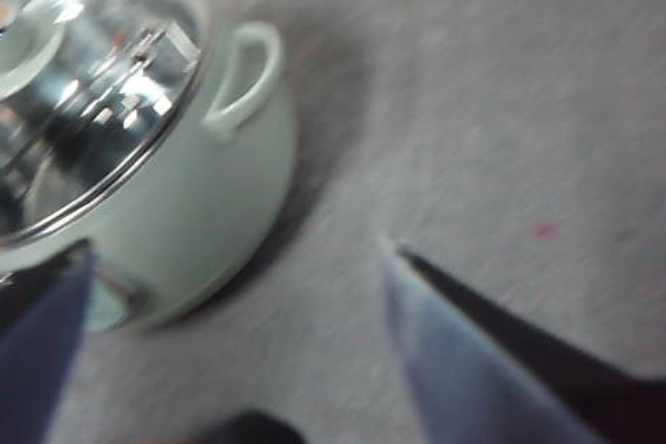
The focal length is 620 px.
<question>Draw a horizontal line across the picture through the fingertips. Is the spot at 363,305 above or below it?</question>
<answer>Below.</answer>
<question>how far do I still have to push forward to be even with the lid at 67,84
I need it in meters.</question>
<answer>0.345 meters.</answer>
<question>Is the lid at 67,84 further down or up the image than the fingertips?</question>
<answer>Up.</answer>
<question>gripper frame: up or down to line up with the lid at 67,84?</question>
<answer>Down.</answer>
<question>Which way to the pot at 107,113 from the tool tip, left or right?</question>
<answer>Left.</answer>
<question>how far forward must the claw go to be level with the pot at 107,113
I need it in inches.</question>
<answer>13.9 inches.</answer>
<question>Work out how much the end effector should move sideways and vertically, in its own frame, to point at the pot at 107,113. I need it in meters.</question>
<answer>0.110 meters left, 0.094 meters down.</answer>
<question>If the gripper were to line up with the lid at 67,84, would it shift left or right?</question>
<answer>Left.</answer>
